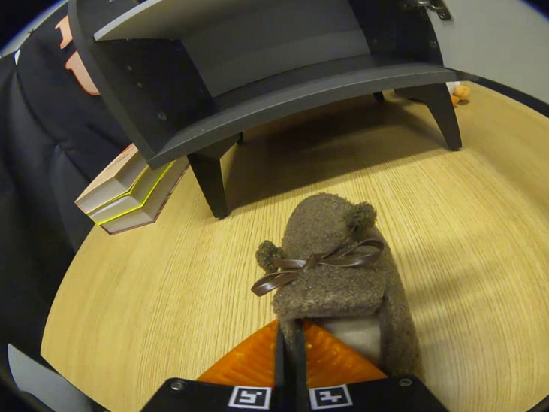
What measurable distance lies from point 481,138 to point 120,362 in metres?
0.589

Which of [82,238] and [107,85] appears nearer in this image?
[107,85]

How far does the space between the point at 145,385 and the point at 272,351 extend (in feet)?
0.651

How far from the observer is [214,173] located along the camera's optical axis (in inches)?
12.01

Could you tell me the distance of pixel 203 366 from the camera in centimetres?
16.5

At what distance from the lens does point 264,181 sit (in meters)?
0.365

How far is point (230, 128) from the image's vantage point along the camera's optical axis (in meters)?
0.226

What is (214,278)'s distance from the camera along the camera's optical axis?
24.8 centimetres

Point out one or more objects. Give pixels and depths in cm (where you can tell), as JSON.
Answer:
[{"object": "wooden floor", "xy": [514, 242]}, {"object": "brown fuzzy slipper", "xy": [327, 257]}, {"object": "dark shoe cabinet", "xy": [282, 103], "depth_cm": 21.3}, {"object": "pale door", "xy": [507, 31]}]

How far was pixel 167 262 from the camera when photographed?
0.303m

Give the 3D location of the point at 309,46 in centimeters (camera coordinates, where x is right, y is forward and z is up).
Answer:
(6.6, 41.6, 39.4)

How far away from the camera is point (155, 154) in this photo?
23.7 cm

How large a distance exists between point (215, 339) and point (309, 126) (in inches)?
17.83

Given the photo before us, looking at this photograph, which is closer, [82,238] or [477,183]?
[477,183]

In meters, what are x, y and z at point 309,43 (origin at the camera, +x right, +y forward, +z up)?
(0.066, 0.411, 0.400)

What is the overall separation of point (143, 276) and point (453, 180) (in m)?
0.416

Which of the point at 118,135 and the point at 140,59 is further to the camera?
the point at 118,135

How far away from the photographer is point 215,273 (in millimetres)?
253
